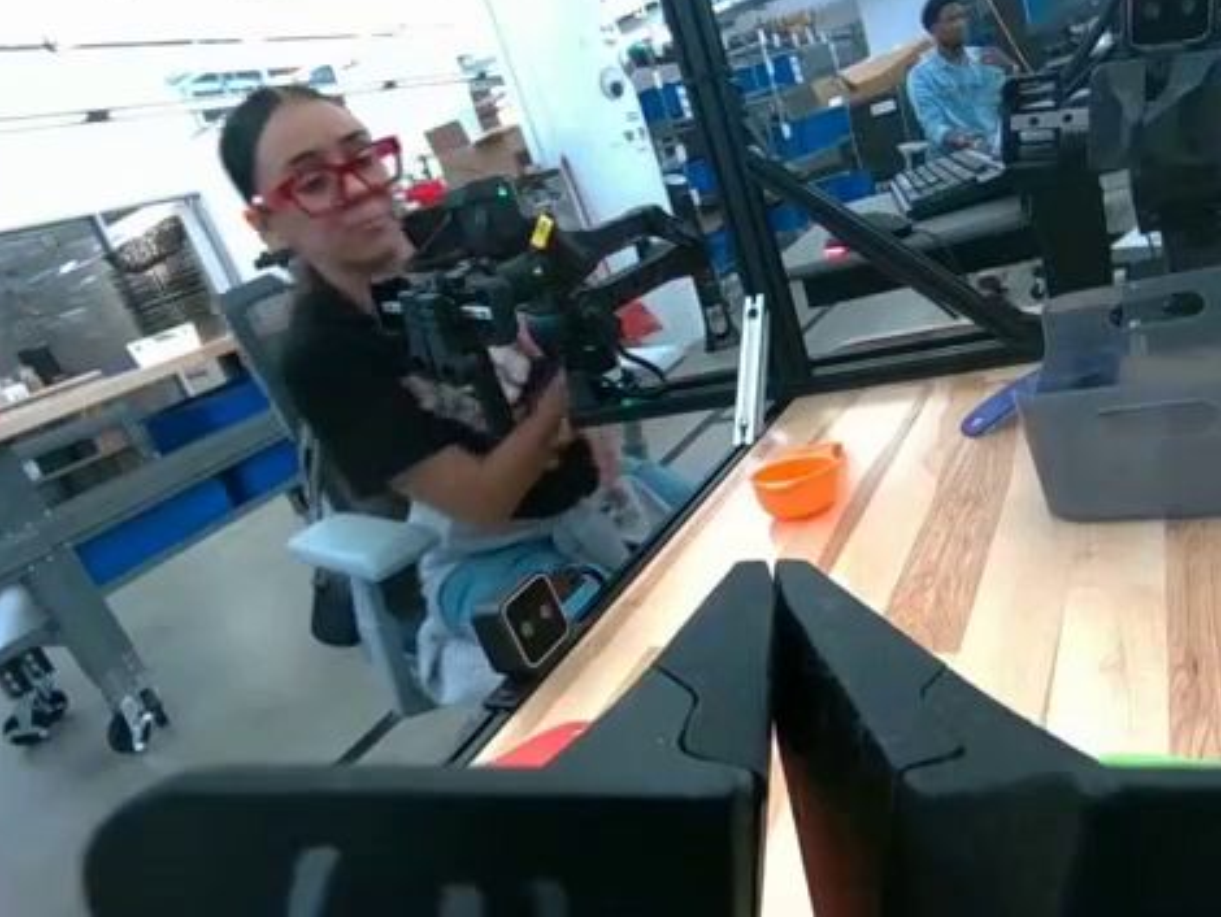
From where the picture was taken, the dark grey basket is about 42cm away.
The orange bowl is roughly 6cm across.
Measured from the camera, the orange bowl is 57cm away.
